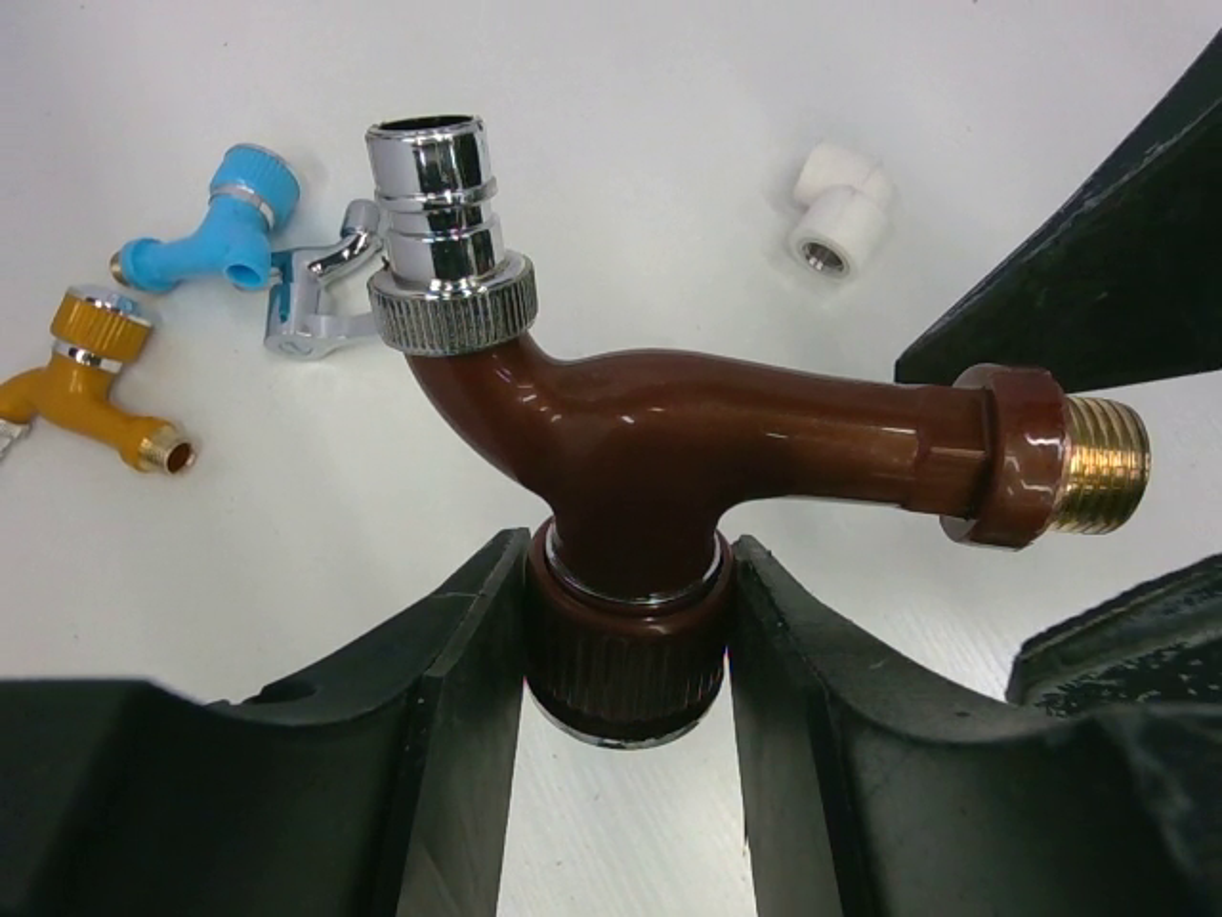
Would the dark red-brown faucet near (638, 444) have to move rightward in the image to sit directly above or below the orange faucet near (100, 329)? no
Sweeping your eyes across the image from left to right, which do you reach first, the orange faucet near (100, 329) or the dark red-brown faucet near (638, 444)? the orange faucet
